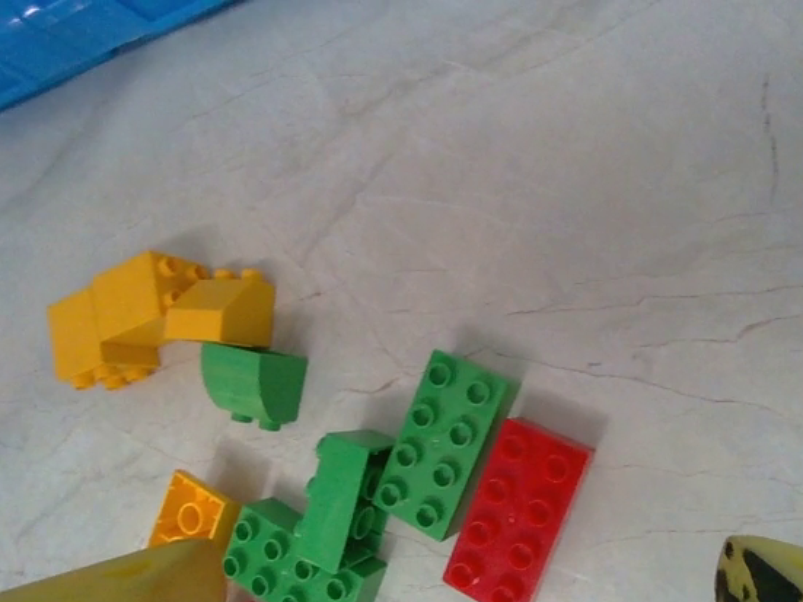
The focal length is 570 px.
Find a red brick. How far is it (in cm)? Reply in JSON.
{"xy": [521, 518], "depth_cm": 19.6}
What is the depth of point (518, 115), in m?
0.228
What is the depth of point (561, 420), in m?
0.212
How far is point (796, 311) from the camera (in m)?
0.187
